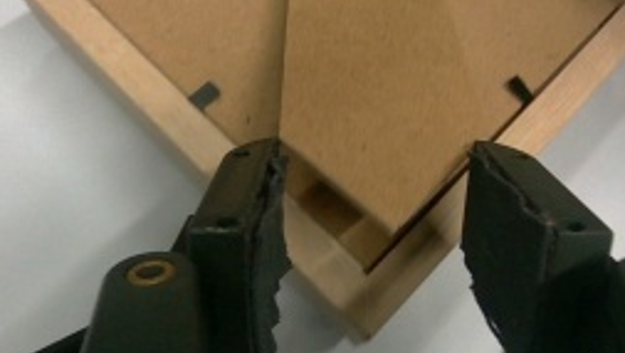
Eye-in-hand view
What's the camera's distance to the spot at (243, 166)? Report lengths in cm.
Looks like 8.8 cm.
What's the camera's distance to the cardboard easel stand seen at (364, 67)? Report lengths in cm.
Looks like 11.3 cm.
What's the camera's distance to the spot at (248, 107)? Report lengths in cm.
Looks like 12.1 cm.
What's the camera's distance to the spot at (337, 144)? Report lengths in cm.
Looks like 9.9 cm.
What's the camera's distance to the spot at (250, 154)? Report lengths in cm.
Looks like 9.3 cm.
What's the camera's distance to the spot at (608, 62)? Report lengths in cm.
Looks like 12.8 cm.
